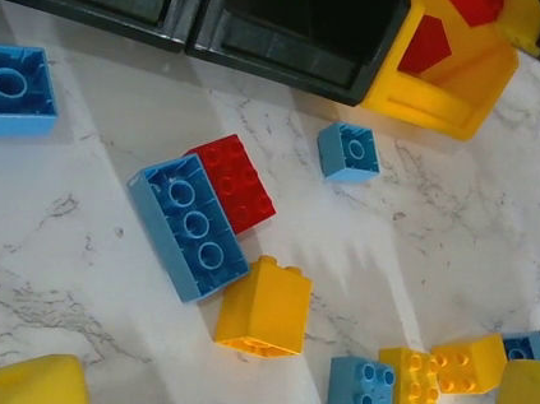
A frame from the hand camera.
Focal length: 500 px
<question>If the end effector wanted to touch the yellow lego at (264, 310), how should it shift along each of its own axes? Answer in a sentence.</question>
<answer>The gripper should go 1.3 cm left, 7.5 cm down and 11.5 cm forward.</answer>
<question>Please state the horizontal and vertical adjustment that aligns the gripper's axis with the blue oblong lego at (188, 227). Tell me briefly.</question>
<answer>Shift 5.1 cm left and 4.5 cm down.</answer>
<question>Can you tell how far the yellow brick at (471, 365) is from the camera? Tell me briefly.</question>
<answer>31.8 cm or so.</answer>
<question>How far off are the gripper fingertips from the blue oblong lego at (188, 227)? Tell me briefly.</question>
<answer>About 15.6 cm from the blue oblong lego at (188, 227).</answer>
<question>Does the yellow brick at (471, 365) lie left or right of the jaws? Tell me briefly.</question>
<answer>Right, judging by the image.</answer>
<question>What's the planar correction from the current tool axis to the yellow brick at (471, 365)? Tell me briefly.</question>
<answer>Go 11.4 cm right and 16.0 cm down.</answer>
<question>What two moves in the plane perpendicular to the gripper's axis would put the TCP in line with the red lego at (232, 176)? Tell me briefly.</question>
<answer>Move 3.1 cm left and 2.9 cm down.</answer>
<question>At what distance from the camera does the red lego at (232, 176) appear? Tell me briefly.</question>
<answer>It's about 25.3 cm away.</answer>
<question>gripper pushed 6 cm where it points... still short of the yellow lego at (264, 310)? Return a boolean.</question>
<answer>True</answer>
